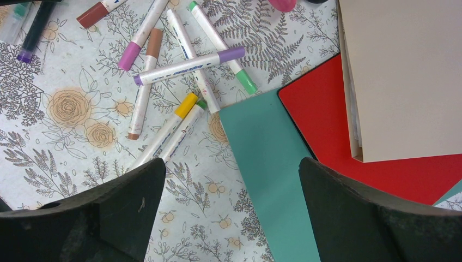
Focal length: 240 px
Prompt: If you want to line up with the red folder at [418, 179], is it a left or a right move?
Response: Relative to the gripper, the red folder at [418, 179] is on the right.

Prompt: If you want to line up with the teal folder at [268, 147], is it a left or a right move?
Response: Relative to the gripper, the teal folder at [268, 147] is on the right.

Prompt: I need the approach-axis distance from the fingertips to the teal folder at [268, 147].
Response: The approach-axis offset between the TCP and the teal folder at [268, 147] is 9.2 cm.

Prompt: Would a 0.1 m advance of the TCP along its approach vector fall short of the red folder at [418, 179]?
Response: no

